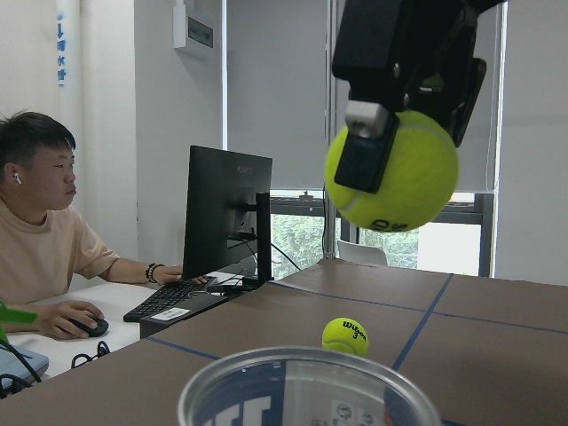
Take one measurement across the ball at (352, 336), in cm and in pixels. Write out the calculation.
Actual size ~ 6.8 cm
Endpoints: (323, 330), (369, 340)
Apparent size = sqrt((369 - 323)**2 + (340 - 330)**2) = 47 px
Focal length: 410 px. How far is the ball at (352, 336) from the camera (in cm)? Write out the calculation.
Distance from the camera = focal length * actual size / apparent size = 410 * 6.8 / 47 = 59.3 cm
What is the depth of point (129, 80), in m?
2.17
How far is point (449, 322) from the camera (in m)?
0.80
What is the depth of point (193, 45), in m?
2.48
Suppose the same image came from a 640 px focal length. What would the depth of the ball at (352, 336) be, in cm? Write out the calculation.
Distance from the camera = focal length * actual size / apparent size = 640 * 6.8 / 47 = 92.6 cm
